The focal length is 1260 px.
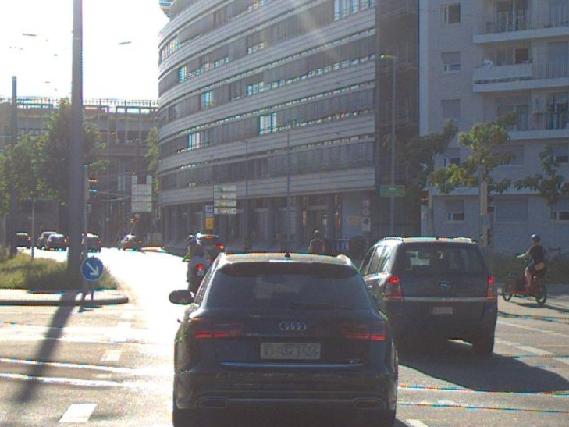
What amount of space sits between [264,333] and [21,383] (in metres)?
6.47

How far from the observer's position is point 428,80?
252 ft

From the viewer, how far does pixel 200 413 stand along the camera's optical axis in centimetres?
928

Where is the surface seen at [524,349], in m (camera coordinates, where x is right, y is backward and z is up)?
(3.67, -19.14, -1.98)

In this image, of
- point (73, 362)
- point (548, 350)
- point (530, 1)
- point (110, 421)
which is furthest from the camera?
point (530, 1)

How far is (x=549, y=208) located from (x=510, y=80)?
295 inches

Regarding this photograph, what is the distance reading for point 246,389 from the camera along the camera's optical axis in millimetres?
9227

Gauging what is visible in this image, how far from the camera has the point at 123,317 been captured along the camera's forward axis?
2723 cm

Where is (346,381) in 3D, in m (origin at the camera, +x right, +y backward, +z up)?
(0.45, -9.30, -1.18)

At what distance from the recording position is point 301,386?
921cm

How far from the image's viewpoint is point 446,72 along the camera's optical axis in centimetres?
7616

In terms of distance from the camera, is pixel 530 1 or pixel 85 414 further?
pixel 530 1

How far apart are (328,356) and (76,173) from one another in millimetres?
32802

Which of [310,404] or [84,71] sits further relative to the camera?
[84,71]

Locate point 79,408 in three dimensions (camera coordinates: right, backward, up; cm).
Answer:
(-202, -1257, -184)

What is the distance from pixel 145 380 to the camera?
601 inches

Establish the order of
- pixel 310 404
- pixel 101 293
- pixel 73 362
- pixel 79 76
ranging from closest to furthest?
1. pixel 310 404
2. pixel 73 362
3. pixel 101 293
4. pixel 79 76

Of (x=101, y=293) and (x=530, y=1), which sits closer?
(x=101, y=293)

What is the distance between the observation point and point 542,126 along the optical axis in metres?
71.9

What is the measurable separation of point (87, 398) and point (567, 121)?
6043 centimetres

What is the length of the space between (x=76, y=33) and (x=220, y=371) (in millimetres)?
33295

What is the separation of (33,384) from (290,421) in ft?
20.5

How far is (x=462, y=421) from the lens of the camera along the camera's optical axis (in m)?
11.4
